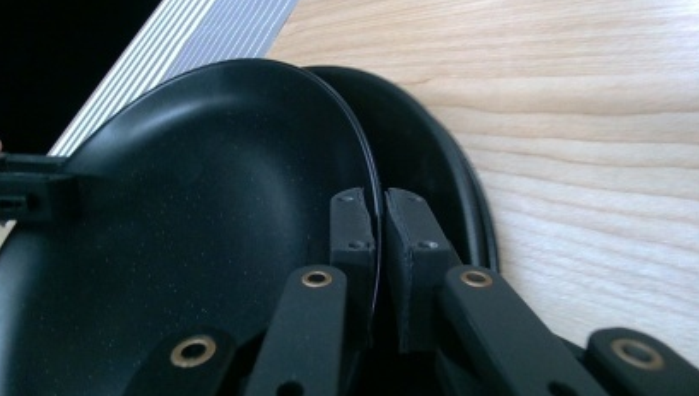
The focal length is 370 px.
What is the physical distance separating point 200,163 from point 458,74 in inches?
5.43

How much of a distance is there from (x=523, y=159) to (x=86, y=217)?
219 millimetres

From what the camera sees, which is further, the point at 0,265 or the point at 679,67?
the point at 0,265

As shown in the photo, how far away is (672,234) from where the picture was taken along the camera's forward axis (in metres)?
0.110

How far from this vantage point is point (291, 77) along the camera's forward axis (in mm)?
168

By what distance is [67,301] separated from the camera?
17.9 centimetres

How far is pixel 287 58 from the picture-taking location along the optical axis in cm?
26.6

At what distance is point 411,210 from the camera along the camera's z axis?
3.51 inches

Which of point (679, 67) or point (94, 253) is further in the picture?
point (94, 253)

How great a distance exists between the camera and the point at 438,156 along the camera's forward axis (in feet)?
0.355

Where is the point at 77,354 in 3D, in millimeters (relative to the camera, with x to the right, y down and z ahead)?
(-122, 70, 164)

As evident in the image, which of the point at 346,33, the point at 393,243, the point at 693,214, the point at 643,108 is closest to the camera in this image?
the point at 393,243

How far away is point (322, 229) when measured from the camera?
0.450ft

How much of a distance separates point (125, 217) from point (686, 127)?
24.2cm

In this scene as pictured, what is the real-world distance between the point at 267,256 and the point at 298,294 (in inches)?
3.67

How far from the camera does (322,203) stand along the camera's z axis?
14.4cm

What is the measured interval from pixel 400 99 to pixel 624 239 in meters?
0.086

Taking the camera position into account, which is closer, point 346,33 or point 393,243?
point 393,243

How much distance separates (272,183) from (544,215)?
112 millimetres

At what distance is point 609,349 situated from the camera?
54 mm

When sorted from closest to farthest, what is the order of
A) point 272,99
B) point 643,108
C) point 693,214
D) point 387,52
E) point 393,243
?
point 393,243 → point 693,214 → point 643,108 → point 272,99 → point 387,52

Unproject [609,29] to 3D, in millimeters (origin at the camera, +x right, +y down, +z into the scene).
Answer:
(106, -69, 151)

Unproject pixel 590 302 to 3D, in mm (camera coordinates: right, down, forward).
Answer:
(73, 32, 112)
